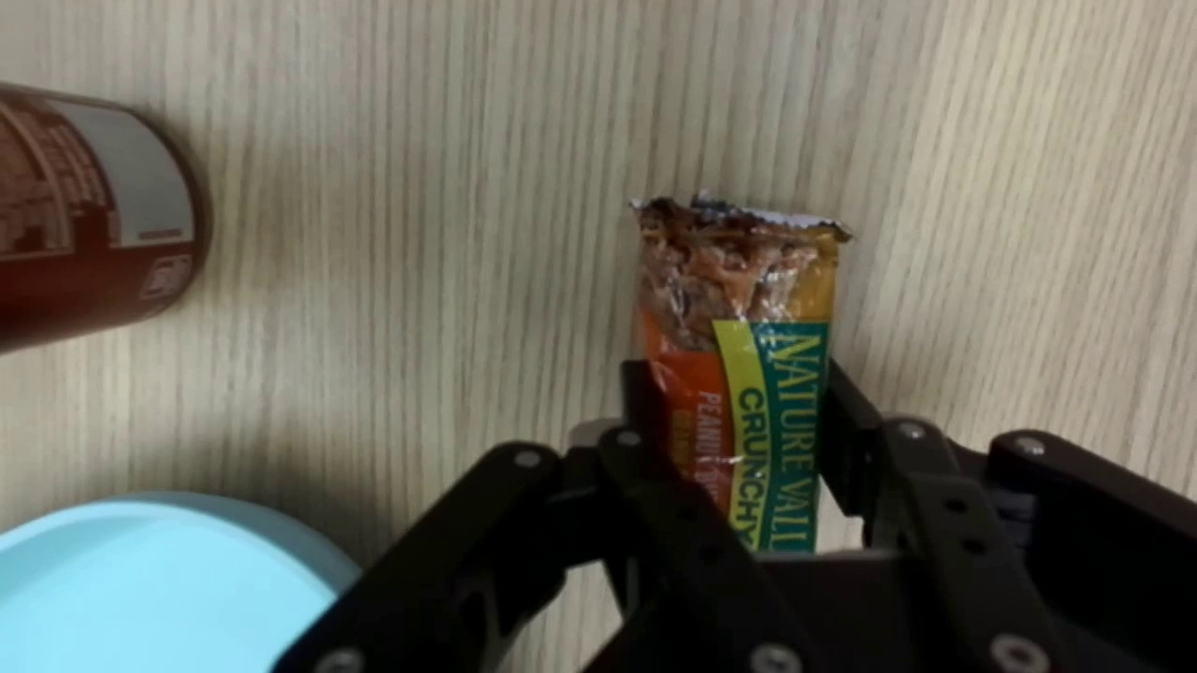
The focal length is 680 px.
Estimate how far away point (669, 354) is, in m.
0.148
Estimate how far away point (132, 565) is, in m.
0.195
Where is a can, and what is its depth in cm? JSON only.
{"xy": [94, 215], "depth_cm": 13.7}
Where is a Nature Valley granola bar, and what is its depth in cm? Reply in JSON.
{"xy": [739, 373], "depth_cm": 14.6}
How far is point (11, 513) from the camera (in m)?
0.197
